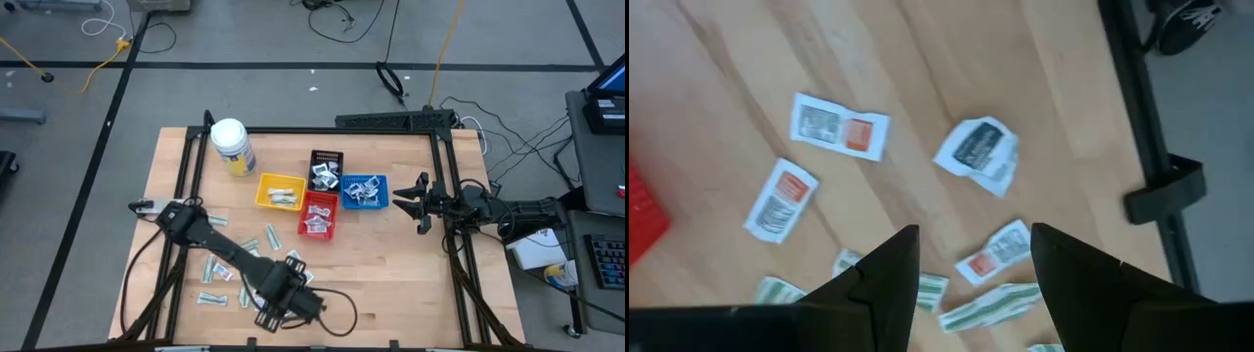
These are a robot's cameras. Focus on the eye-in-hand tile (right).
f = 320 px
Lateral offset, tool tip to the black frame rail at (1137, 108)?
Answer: 12.0 centimetres to the right.
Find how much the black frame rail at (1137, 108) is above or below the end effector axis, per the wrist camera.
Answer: 2.8 centimetres up.
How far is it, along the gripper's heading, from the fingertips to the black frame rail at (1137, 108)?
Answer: Roughly 12.0 centimetres.
